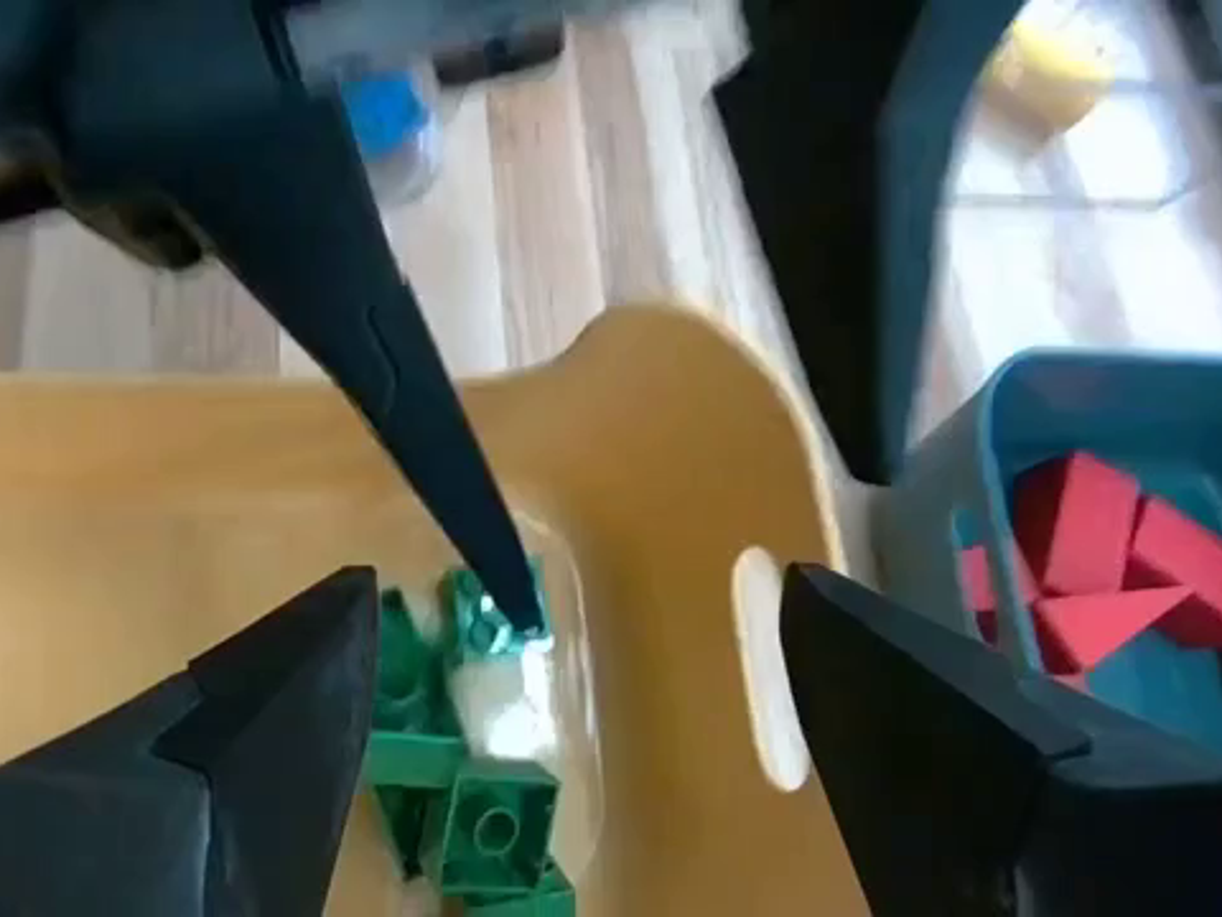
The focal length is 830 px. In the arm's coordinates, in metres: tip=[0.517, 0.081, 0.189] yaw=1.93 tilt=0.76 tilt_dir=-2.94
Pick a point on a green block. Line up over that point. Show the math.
Green block: pixel (487, 841)
Spot straight below the gripper: (454, 715)
Error right in the image ≈ 0.009 m
Error up in the image ≈ -0.035 m
Image right, in the arm's axes = (cos(yaw), sin(yaw)) = (cos(1.93), sin(1.93)) = (-0.352, 0.936)
Image up, in the arm's axes = (-sin(yaw), cos(yaw)) = (-0.936, -0.352)
Move = error right · image right + error up · image up = 0.009 · (-0.352, 0.936) + (-0.035) · (-0.936, -0.352) = (0.030, 0.021) m
Goal = tip + move = (0.517, 0.081) + (0.030, 0.021) = (0.547, 0.102) m
Distance to move = √(0.030² + 0.021²) = 0.037 m
Lined up before the move (within 0.02 m)? 0.037 ≥ 0.02, so no
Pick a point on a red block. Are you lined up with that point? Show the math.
Red block: pixel (1182, 556)
Spot straight below the gripper: (454, 715)
Error right in the image ≈ 0.280 m
Error up in the image ≈ 0.065 m
Image right, in the arm's axes = (cos(yaw), sin(yaw)) = (cos(1.93), sin(1.93)) = (-0.352, 0.936)
Image up, in the arm's axes = (-sin(yaw), cos(yaw)) = (-0.936, -0.352)
Move = error right · image right + error up · image up = 0.280 · (-0.352, 0.936) + 0.065 · (-0.936, -0.352) = (-0.159, 0.239) m
Goal = tip + move = (0.517, 0.081) + (-0.159, 0.239) = (0.358, 0.320) m
Distance to move = √((-0.159)² + 0.239²) = 0.287 m
Lined up (within 0.02 m)? 0.287 ≥ 0.02, so no
